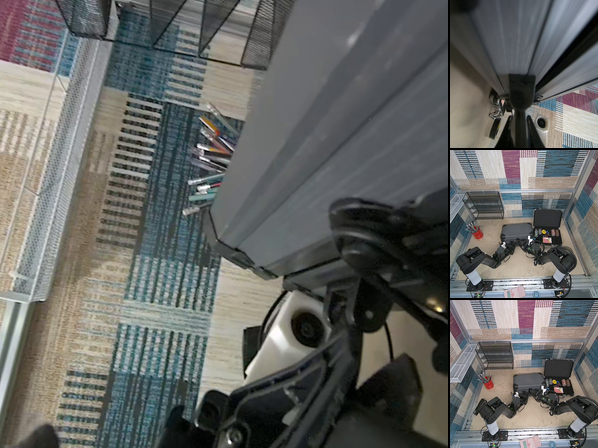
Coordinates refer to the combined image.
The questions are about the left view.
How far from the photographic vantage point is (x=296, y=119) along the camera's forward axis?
10.9 centimetres

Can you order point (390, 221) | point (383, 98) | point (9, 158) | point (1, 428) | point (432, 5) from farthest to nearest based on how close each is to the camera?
point (9, 158) → point (1, 428) → point (390, 221) → point (383, 98) → point (432, 5)

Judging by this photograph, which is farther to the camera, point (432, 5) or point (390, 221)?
point (390, 221)

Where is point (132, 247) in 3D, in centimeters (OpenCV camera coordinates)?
(-14.5, 3.3, 71.7)

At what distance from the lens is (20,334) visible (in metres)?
0.659

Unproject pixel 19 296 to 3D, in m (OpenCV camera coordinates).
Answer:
(-0.279, 0.092, 0.623)

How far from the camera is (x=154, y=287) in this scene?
71.4 centimetres

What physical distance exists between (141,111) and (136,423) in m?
0.476

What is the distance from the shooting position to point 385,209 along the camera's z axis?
0.114 m

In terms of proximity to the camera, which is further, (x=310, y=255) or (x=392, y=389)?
(x=310, y=255)

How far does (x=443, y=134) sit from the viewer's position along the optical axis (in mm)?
73

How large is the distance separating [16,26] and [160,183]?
34.3 centimetres

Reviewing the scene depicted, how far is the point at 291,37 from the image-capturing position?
0.306 feet

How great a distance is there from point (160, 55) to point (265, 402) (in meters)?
0.695

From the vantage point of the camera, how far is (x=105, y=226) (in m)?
0.716

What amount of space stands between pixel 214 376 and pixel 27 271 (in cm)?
32.5

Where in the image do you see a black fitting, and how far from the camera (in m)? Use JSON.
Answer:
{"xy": [420, 264], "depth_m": 0.114}

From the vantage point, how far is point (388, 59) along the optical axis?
6.9cm
